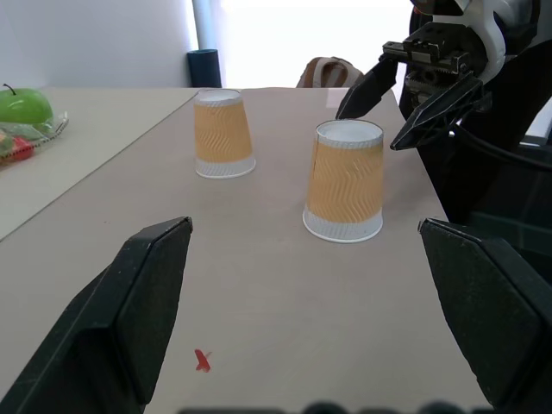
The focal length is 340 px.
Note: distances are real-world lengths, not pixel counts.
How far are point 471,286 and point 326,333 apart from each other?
14.5cm

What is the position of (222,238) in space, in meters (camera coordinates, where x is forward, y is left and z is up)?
(0.292, 0.046, -0.026)

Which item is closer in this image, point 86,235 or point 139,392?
point 139,392

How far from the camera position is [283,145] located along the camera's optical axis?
0.456 metres

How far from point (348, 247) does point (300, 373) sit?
0.116m

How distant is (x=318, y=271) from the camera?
0.833 feet

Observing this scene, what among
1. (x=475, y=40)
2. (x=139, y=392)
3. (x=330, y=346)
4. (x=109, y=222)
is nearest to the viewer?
(x=139, y=392)

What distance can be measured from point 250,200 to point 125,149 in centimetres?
23.5

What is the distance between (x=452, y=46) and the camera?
0.253 meters

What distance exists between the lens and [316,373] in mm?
185

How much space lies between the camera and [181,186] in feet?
1.215

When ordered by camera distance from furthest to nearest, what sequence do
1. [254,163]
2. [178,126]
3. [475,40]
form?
[178,126], [254,163], [475,40]

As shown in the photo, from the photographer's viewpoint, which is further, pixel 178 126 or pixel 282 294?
pixel 178 126

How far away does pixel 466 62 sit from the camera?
0.250 m

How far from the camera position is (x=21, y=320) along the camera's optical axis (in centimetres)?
22.3

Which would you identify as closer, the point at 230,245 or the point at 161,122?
the point at 230,245

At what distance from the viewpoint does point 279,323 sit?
215 mm

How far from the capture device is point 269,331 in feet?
0.688

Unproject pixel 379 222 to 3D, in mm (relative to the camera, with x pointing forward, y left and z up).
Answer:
(292, -89, -13)

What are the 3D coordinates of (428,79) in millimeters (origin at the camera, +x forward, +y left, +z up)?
(279, -126, 107)

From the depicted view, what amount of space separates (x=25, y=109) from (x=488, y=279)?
1.970 ft

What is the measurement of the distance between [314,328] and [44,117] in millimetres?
515
